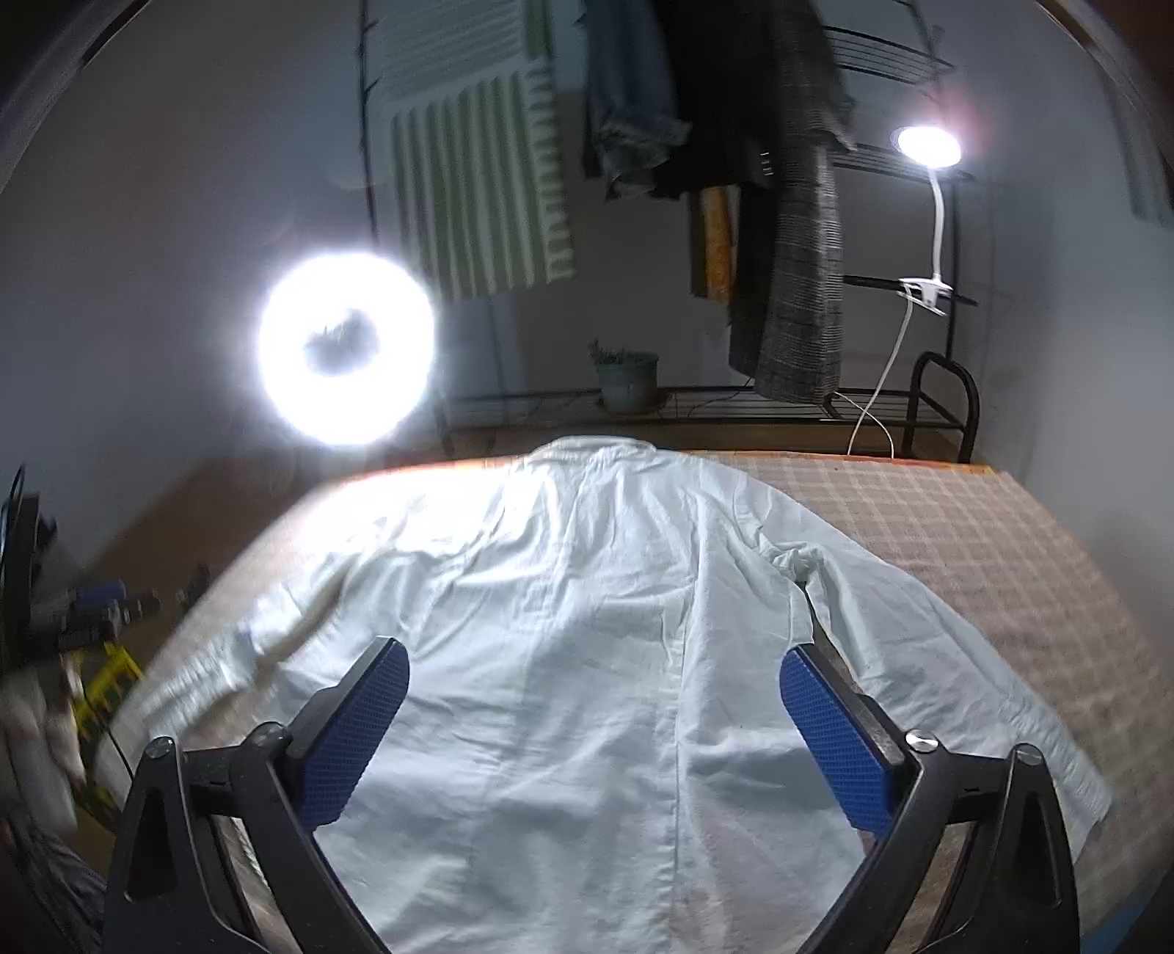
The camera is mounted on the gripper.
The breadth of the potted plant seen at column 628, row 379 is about 12.0 cm.
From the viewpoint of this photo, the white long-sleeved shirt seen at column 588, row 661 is 27.6 cm away.
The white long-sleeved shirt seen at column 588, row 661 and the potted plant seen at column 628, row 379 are 66.4 cm apart.
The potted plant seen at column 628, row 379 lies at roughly 84.0 cm from the camera.
